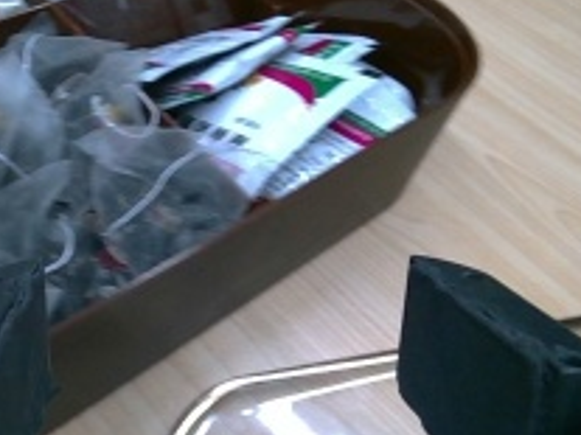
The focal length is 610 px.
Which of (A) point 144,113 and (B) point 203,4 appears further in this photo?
(B) point 203,4

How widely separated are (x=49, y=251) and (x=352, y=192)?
0.106 metres

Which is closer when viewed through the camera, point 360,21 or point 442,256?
point 442,256

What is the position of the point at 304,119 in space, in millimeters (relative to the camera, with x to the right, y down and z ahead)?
(4, -34, 223)

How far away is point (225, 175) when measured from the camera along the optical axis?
18.9cm

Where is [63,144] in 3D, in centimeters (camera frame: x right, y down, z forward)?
(-7.0, -2.3, 18.2)

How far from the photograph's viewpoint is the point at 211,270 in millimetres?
176

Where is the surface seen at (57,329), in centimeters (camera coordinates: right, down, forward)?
(-5.4, 2.6, 13.4)

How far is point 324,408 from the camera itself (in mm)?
209

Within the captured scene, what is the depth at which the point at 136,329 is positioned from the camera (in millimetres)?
165

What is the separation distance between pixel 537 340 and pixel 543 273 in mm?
211

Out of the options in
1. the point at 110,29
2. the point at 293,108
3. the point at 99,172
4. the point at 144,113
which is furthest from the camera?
the point at 110,29

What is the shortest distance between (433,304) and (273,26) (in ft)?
0.610

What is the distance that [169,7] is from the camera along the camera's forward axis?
273 mm

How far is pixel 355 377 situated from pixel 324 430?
0.024m

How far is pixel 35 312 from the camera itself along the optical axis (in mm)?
83

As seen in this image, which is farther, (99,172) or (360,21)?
(360,21)

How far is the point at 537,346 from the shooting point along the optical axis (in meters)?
0.076

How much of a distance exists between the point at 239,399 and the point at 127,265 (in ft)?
0.204

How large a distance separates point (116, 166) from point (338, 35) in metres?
0.153

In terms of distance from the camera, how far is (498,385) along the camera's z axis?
0.079 metres

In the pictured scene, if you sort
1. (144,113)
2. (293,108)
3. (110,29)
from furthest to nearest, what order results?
(110,29) → (293,108) → (144,113)

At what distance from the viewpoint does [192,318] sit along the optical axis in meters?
0.194
